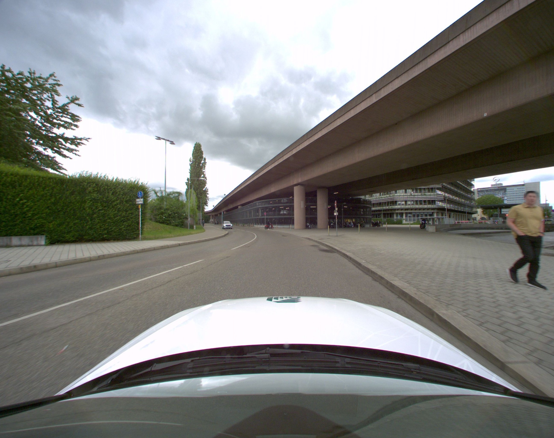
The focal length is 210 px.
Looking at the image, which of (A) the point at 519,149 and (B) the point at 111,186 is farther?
(A) the point at 519,149

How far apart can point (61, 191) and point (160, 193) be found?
21.5 meters

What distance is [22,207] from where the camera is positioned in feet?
33.4

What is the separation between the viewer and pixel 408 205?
237 feet

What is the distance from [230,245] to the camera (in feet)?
41.6

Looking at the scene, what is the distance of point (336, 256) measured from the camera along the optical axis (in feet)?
28.4

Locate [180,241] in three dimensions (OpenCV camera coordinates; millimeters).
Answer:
(-6957, 1606, 14381)

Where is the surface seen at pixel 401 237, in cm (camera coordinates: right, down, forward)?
(846, 133, 1459)

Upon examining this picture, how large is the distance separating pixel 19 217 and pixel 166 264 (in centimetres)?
940

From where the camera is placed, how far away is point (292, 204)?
44511 mm

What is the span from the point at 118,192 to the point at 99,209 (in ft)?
4.51

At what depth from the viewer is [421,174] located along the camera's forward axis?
31241 mm

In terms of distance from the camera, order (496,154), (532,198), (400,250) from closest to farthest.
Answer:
(532,198) < (400,250) < (496,154)

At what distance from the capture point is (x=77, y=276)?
563cm

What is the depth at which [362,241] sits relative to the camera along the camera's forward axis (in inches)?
479

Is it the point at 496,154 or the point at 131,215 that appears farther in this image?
the point at 496,154

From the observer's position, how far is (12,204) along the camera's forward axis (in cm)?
995

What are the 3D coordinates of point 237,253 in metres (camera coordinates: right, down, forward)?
(-2.00, 1.62, 9.56)

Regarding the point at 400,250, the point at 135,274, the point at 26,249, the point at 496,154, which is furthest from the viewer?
the point at 496,154

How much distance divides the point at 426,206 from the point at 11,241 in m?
88.3

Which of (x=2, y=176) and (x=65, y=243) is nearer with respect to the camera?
(x=2, y=176)

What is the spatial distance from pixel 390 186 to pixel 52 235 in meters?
43.0

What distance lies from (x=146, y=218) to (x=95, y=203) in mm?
2814
